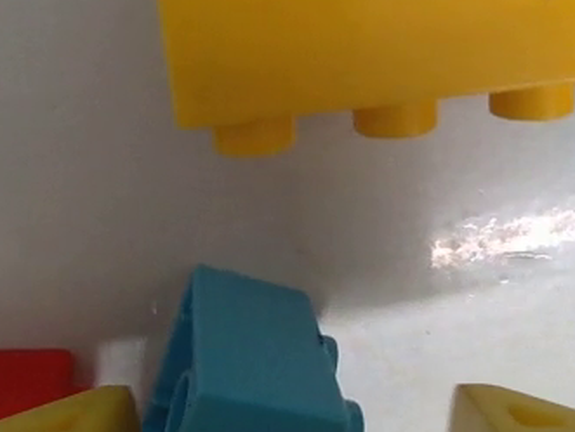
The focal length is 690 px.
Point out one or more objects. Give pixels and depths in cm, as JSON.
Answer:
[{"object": "small blue brick", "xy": [247, 413], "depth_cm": 7.8}]

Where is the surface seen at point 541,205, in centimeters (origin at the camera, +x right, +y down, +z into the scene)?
(4.1, -0.2, 11.0)

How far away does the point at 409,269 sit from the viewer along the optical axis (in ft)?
0.364

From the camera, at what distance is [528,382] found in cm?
12.3

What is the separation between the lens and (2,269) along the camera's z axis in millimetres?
102

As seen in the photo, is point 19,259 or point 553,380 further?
point 553,380

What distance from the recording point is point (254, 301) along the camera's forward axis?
0.100 m

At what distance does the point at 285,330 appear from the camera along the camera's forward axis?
0.310ft

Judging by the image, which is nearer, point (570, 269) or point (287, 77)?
point (287, 77)

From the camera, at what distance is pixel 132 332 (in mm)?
109

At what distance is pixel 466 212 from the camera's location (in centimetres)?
10.8

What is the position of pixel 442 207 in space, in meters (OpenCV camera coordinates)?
(0.024, -0.001, 0.107)

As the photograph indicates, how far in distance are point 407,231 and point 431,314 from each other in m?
0.016

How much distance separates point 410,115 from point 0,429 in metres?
0.059

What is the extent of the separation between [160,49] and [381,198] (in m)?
0.040

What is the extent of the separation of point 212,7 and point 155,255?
0.051 meters

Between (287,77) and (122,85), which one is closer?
(287,77)

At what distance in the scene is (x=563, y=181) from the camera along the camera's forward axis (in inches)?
4.27
